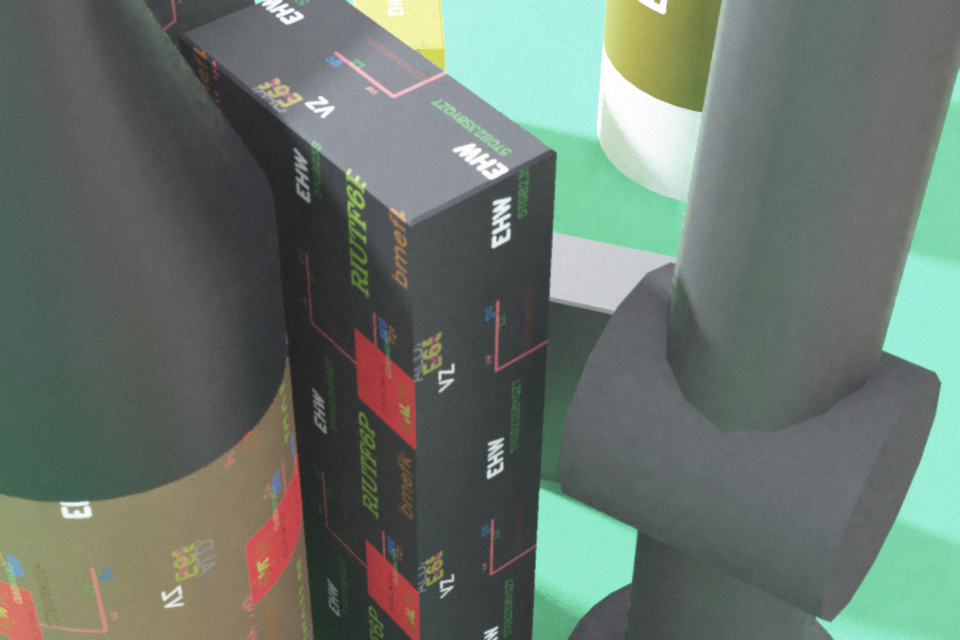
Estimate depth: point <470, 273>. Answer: 35.0 cm
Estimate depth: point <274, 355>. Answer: 33.8 cm
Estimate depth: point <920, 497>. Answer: 52.6 cm
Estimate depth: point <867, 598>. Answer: 49.8 cm
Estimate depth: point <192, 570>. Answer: 34.6 cm
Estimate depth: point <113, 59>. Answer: 28.8 cm
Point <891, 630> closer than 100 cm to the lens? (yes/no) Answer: yes
